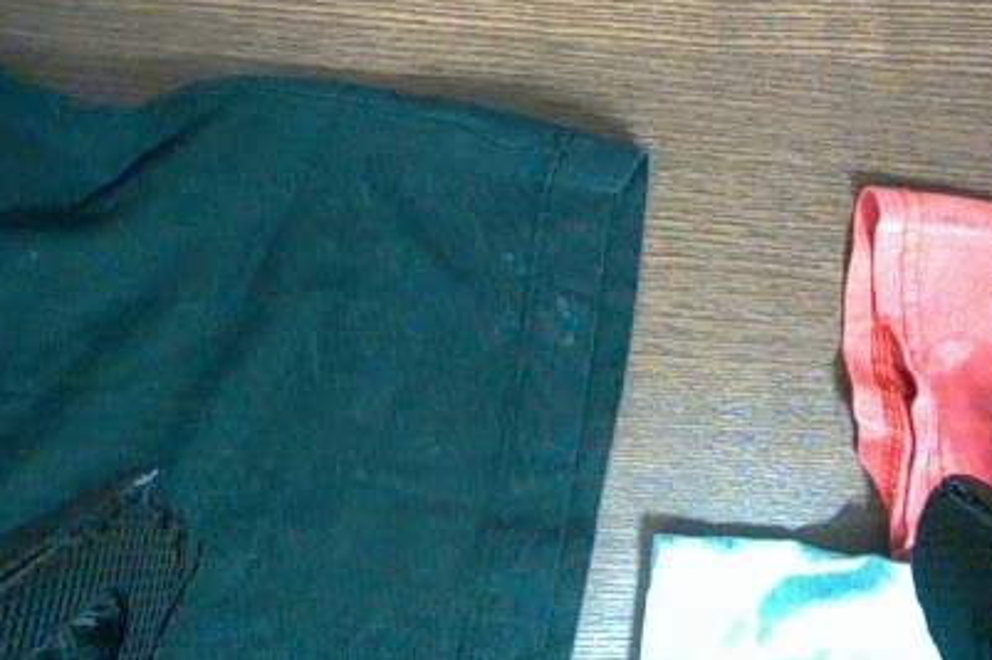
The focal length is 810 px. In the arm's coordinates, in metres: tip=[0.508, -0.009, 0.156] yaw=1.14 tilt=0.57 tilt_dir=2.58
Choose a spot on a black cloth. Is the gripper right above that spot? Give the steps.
Black cloth: pixel (260, 285)
Going straight down, the gripper lands at: (507, 402)
Gap right in the picture ≈ -0.077 m
Gap up in the picture ≈ 0.035 m
Picture right, in the arm's axes = (cos(yaw), sin(yaw)) = (cos(1.14), sin(1.14)) = (0.418, 0.909)
Picture up, in the arm's axes = (-sin(yaw), cos(yaw)) = (-0.909, 0.418)
Move = gap right × picture right + gap up × picture up = -0.077 × (0.418, 0.909) + 0.035 × (-0.909, 0.418) = (-0.064, -0.055) m
Target = tip + move = (0.508, -0.009) + (-0.064, -0.055) = (0.444, -0.064) m
Distance to move = √((-0.064)² + (-0.055)²) = 0.084 m
Lined up (within 0.02 m)? 0.084 ≥ 0.02, so no
